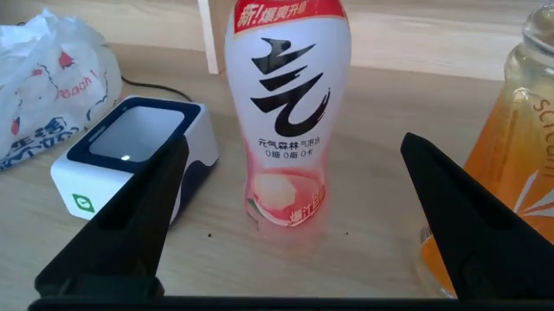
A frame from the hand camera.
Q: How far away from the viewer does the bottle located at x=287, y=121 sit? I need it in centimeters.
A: 14.1 centimeters.
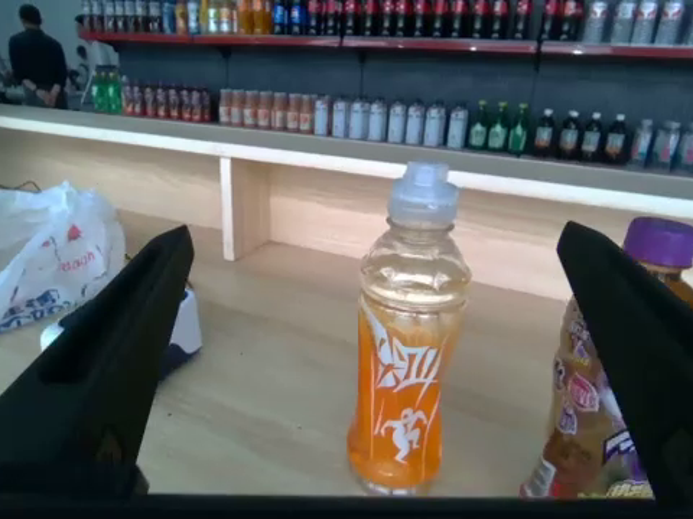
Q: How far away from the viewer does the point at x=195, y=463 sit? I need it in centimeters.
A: 32.6 centimeters.
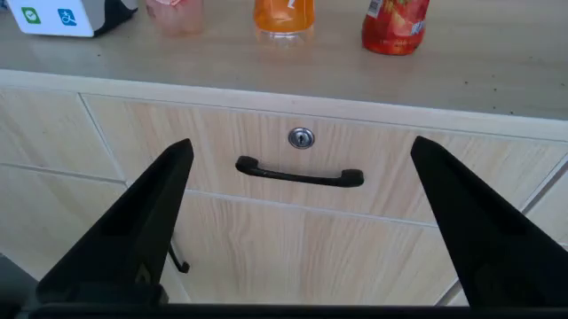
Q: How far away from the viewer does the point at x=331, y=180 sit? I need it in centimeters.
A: 22.5 centimeters.
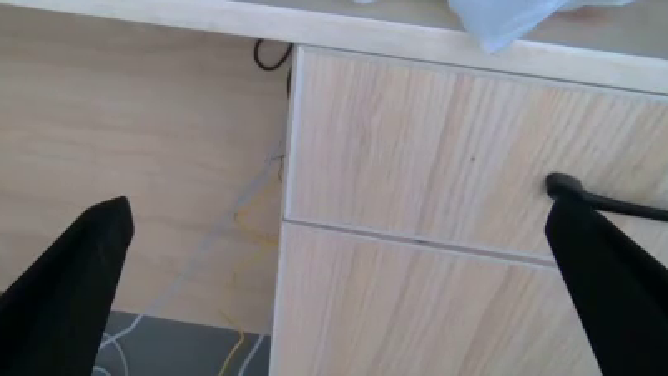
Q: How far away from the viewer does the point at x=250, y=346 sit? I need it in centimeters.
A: 120.4 centimeters.
